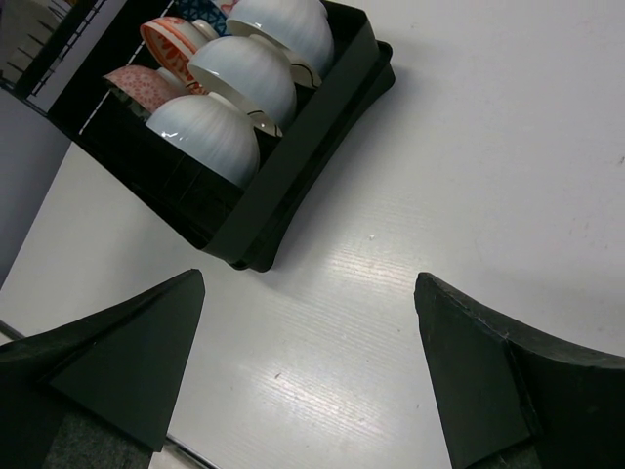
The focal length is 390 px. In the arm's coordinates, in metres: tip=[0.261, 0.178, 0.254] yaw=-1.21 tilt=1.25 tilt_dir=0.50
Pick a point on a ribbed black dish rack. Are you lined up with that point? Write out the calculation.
Ribbed black dish rack: pixel (237, 225)
Going straight down, the gripper lands at: (423, 334)
Error right in the picture ~ -0.150 m
Error up in the picture ~ 0.099 m
Picture right, in the arm's axes = (cos(yaw), sin(yaw)) = (cos(-1.21), sin(-1.21)) = (0.353, -0.936)
Picture up, in the arm's axes = (-sin(yaw), cos(yaw)) = (0.936, 0.353)
Move = error right * picture right + error up * picture up = -0.150 * (0.353, -0.936) + 0.099 * (0.936, 0.353) = (0.040, 0.175) m
Goal = tip + move = (0.261, 0.178) + (0.040, 0.175) = (0.301, 0.353) m
Distance to move = sqrt(0.040**2 + 0.175**2) = 0.180 m
Lined up (within 0.02 m)? 0.180 >= 0.02, so no
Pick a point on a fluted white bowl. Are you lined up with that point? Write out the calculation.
Fluted white bowl: pixel (207, 127)
Going straight down, the gripper lands at: (423, 334)
Error right in the picture ~ -0.150 m
Error up in the picture ~ 0.174 m
Picture right, in the arm's axes = (cos(yaw), sin(yaw)) = (cos(-1.21), sin(-1.21)) = (0.353, -0.936)
Picture up, in the arm's axes = (-sin(yaw), cos(yaw)) = (0.936, 0.353)
Move = error right * picture right + error up * picture up = -0.150 * (0.353, -0.936) + 0.174 * (0.936, 0.353) = (0.110, 0.202) m
Goal = tip + move = (0.261, 0.178) + (0.110, 0.202) = (0.371, 0.380) m
Distance to move = sqrt(0.110**2 + 0.202**2) = 0.230 m
Lined up (within 0.02 m)? 0.230 >= 0.02, so no
